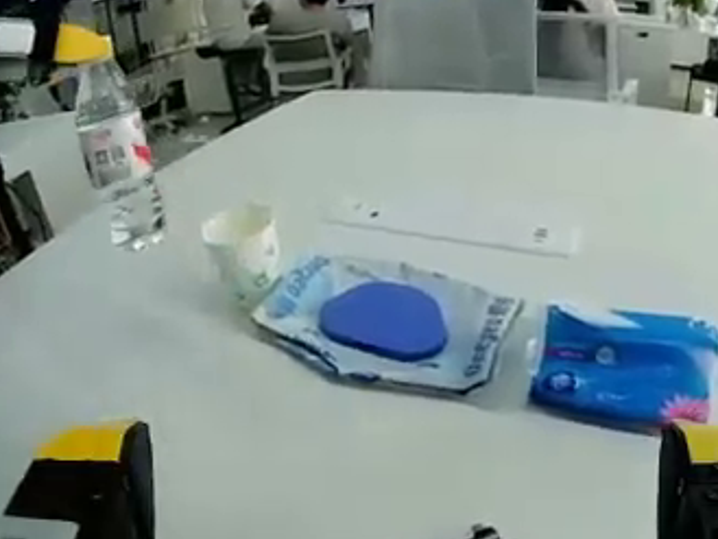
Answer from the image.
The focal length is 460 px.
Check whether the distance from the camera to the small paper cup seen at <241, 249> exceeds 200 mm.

Yep.

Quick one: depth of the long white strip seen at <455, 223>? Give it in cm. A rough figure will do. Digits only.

52

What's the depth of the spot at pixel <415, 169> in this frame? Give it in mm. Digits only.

660

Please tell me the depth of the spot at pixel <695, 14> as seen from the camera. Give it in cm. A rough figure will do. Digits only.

211

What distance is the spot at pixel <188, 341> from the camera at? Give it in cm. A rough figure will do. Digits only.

41

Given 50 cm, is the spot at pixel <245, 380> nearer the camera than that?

Yep.

